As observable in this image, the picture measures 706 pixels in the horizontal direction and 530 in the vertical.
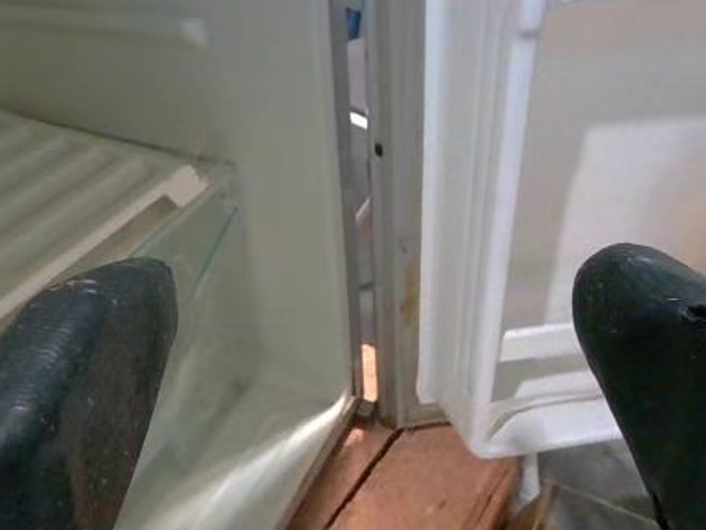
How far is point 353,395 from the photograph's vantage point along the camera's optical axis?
57.8 centimetres

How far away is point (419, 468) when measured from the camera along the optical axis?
57.9 centimetres

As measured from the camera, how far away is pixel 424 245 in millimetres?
442

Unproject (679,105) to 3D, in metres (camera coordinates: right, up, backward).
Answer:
(0.203, 0.100, -0.412)

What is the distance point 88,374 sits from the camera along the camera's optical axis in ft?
0.220

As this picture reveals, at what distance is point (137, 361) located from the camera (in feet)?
0.276

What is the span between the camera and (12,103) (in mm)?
526

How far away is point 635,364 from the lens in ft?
0.284

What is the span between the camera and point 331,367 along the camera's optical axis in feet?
1.834

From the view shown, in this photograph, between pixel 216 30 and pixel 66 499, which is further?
pixel 216 30

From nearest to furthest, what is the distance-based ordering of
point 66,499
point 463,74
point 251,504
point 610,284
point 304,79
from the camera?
1. point 66,499
2. point 610,284
3. point 463,74
4. point 304,79
5. point 251,504

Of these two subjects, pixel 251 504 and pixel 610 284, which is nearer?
pixel 610 284

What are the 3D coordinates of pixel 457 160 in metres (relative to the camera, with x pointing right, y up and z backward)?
(0.058, 0.059, -0.372)

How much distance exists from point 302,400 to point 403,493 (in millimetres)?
116

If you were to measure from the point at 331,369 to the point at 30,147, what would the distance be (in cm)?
28.8

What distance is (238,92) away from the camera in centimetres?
42.7

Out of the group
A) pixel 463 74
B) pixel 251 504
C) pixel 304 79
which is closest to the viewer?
pixel 463 74

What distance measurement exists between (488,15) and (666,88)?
0.549ft

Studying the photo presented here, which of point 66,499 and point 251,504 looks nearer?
point 66,499

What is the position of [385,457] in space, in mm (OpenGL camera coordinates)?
(28, -170, -588)

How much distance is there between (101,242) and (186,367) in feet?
0.478

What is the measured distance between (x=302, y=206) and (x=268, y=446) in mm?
205

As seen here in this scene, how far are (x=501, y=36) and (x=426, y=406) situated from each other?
346 mm
